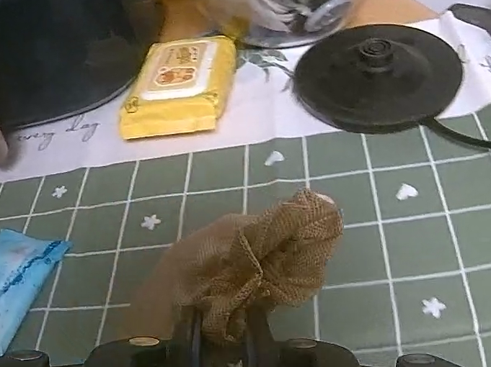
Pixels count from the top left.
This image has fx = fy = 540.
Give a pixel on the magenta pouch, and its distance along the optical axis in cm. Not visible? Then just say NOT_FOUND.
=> NOT_FOUND
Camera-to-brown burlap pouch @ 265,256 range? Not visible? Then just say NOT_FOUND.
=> ~13.6cm
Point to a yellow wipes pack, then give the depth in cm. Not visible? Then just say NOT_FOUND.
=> 177,87, 46.4cm
